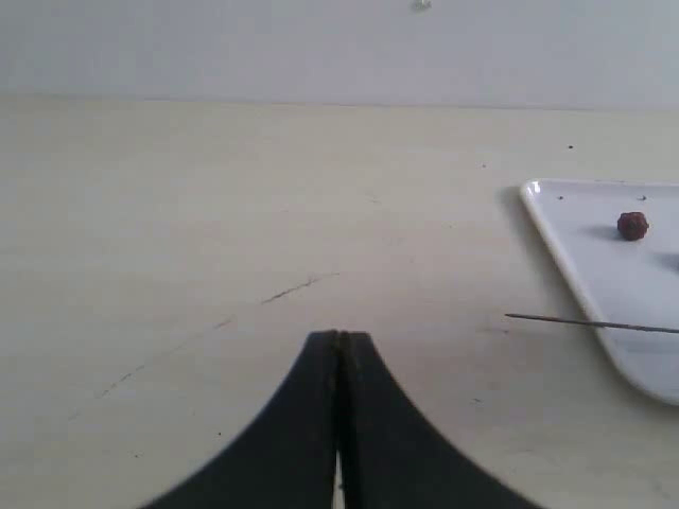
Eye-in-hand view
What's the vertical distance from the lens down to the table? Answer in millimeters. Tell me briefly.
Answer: The camera is at 260 millimetres.
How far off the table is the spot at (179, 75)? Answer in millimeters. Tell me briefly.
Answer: Its height is 32 millimetres.
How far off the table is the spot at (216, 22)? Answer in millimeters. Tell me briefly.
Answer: It's 96 millimetres up.
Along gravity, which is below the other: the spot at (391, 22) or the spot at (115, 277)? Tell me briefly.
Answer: The spot at (115, 277) is lower.
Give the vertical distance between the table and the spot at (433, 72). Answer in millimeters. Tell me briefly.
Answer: It's 44 millimetres up.
